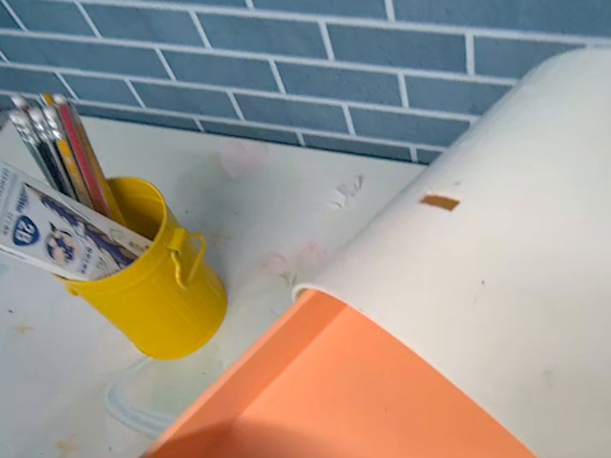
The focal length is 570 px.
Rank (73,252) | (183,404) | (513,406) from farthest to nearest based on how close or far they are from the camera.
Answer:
(183,404)
(73,252)
(513,406)

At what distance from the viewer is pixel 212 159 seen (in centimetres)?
65.2

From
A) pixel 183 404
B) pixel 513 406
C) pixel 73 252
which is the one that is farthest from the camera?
pixel 183 404

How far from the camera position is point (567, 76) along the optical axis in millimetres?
253

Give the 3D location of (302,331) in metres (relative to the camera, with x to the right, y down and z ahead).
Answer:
(0.000, 0.046, 0.269)

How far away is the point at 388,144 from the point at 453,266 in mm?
406

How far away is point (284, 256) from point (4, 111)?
0.461m

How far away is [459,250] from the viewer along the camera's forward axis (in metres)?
0.203

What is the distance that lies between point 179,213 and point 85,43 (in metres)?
0.183

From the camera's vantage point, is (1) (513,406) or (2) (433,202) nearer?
(1) (513,406)

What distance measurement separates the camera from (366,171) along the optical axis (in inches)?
23.45

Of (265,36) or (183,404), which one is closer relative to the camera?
(183,404)

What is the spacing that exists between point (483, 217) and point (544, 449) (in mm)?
85

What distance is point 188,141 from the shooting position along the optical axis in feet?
2.222

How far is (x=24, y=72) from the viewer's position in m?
0.737

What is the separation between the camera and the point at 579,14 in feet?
1.353

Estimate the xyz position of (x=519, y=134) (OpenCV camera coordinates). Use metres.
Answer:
(0.091, -0.036, 0.237)

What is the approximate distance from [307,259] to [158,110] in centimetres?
26.3

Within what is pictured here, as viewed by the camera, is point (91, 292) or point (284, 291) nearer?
point (91, 292)

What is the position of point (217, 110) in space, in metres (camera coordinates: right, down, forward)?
(-0.084, -0.110, 0.658)

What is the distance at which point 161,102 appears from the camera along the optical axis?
68.4 cm

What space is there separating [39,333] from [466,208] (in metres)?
0.484

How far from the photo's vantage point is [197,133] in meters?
0.680
